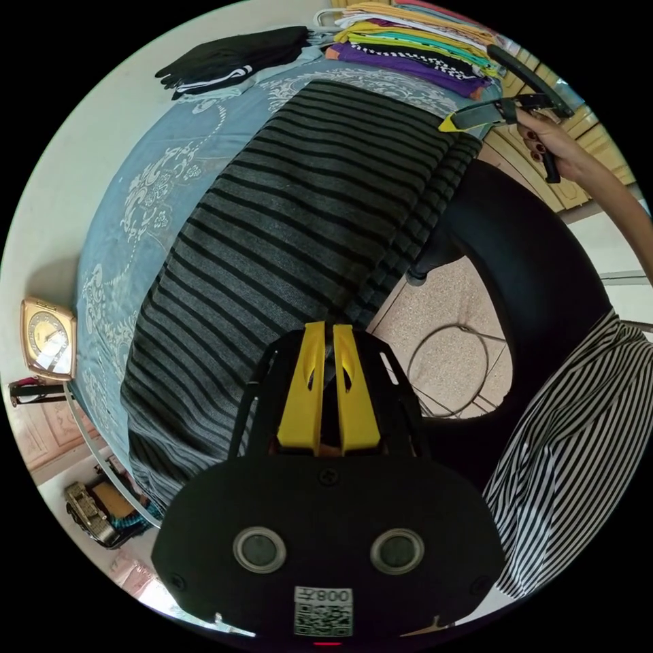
Input: What's the depth to the surface at (455, 343)?
1) 42 cm
2) 90 cm
3) 20 cm
4) 9 cm
Output: 2)
Input: What depth would a depth sensor at the camera report for the surface at (471, 272)?
1) 39 cm
2) 318 cm
3) 78 cm
4) 158 cm
Output: 3)
Input: Depth estimate for the surface at (451, 280), please.
1) 250 cm
2) 81 cm
3) 172 cm
4) 118 cm
Output: 2)
Input: Judge whether the surface at (368, 445) lies more than 10 cm away from the camera.
1) No
2) Yes
Output: 1)
Input: Where along the depth axis is the surface at (470, 271), counting from the camera?
1) 78 cm
2) 39 cm
Output: 1)
Input: Depth estimate for the surface at (467, 359), please.
1) 44 cm
2) 92 cm
3) 405 cm
4) 193 cm
Output: 2)
Input: What's the camera's distance to the surface at (354, 447)?
1) 13 cm
2) 26 cm
3) 52 cm
4) 6 cm
Output: 4)
